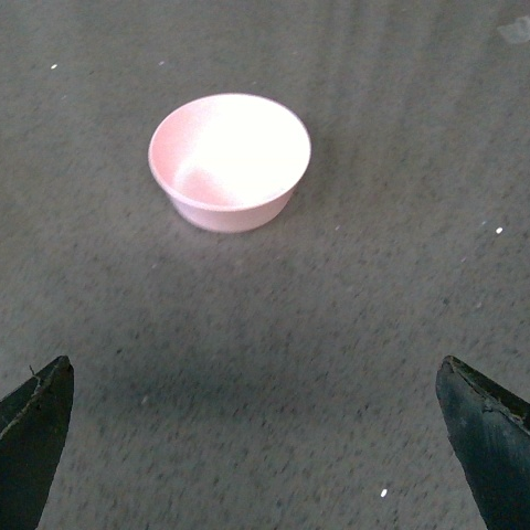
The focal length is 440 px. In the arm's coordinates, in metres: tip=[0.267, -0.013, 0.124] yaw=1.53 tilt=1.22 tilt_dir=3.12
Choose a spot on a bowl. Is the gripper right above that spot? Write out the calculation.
Bowl: at (230, 155)
Spot straight below the gripper: (250, 519)
Offset right in the image ~ -0.007 m
Offset up in the image ~ 0.273 m
Image right, in the arm's axes = (cos(yaw), sin(yaw)) = (cos(1.53), sin(1.53)) = (0.041, 0.999)
Image up, in the arm's axes = (-sin(yaw), cos(yaw)) = (-0.999, 0.041)
Move = offset right * image right + offset up * image up = -0.007 * (0.041, 0.999) + 0.273 * (-0.999, 0.041) = (-0.273, 0.004) m
Goal = tip + move = (0.267, -0.013) + (-0.273, 0.004) = (-0.006, -0.009) m
Distance to move = sqrt((-0.273)**2 + 0.004**2) = 0.273 m
Lined up (within 0.02 m)? 0.273 >= 0.02, so no
